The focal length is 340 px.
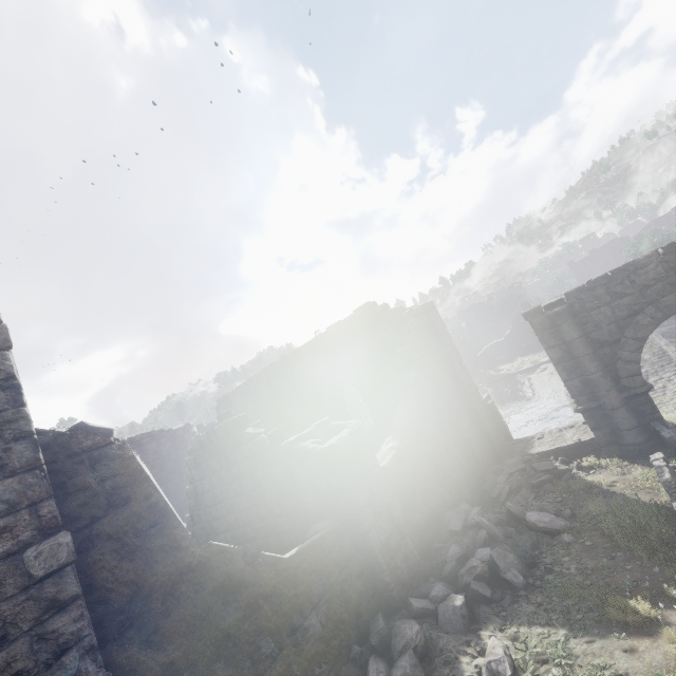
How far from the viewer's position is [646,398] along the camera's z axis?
10.9 m

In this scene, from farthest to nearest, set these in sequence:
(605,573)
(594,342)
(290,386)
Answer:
(290,386) → (594,342) → (605,573)

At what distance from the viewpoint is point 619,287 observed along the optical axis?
11.0 meters

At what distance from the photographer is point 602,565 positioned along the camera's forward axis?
624 centimetres

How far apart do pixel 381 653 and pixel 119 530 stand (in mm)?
4630

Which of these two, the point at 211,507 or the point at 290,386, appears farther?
the point at 290,386

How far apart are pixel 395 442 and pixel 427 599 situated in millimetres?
3854

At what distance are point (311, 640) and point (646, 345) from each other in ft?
85.0

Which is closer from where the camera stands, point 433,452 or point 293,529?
point 293,529

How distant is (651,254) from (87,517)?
15.3 m

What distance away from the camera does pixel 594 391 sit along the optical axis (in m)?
11.5

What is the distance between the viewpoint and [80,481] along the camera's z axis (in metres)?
4.16

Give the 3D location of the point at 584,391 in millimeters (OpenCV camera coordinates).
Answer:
(8523, 1843, 11680)

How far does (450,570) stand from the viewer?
7.14 meters

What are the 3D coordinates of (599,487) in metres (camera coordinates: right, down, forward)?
(7.11, 4.07, 9.20)

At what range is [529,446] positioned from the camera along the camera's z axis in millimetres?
13930

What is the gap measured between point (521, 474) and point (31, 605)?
1261 cm

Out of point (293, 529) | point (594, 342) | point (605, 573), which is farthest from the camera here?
point (594, 342)

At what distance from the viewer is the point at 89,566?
12.7 ft

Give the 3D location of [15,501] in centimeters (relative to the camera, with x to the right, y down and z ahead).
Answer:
(-332, 168, 347)

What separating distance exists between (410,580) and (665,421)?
999 centimetres

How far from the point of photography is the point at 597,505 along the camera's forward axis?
8.14 metres

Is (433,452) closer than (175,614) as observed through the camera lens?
No
